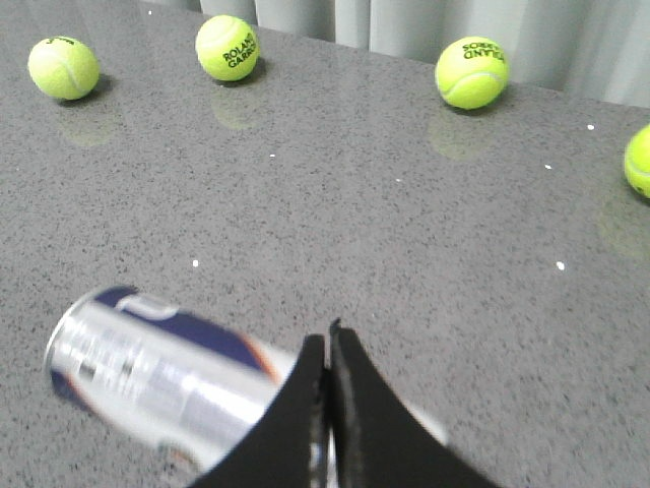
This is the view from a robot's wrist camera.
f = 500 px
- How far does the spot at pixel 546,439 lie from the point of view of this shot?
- 29.1 cm.
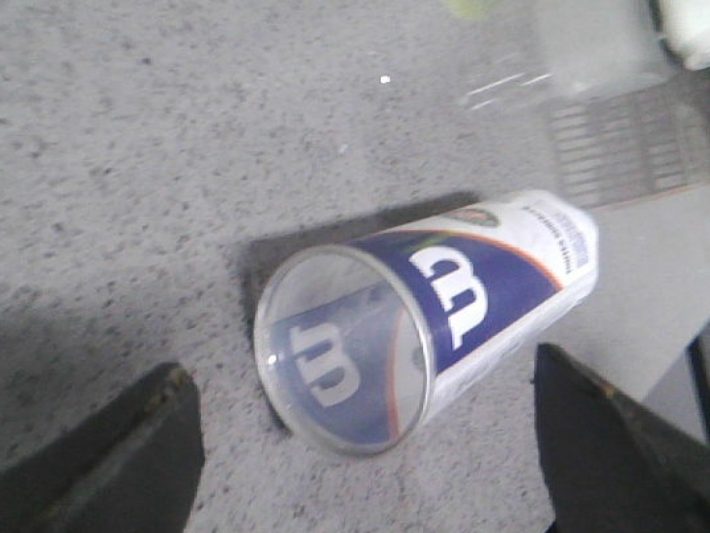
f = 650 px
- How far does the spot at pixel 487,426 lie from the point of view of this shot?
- 35.0 cm.
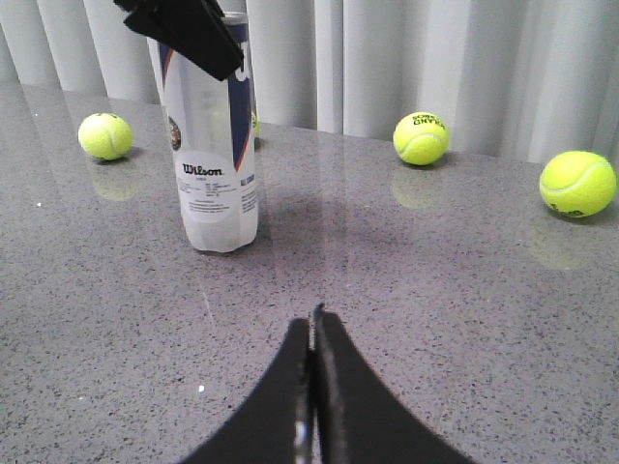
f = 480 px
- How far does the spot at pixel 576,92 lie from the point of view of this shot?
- 57.9 cm.
